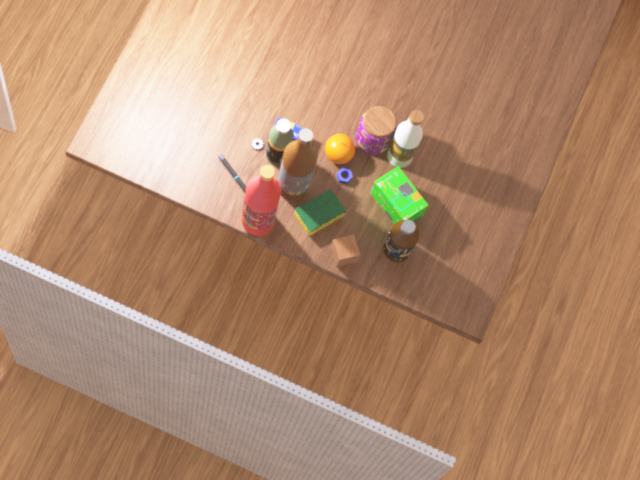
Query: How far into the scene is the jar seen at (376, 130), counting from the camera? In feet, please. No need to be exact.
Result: 10 ft
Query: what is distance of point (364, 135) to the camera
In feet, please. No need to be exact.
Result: 10 ft
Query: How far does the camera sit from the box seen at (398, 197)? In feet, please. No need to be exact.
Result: 10 ft
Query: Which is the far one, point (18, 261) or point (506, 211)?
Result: Point (506, 211)
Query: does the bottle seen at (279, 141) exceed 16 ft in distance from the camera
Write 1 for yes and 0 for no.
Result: 0
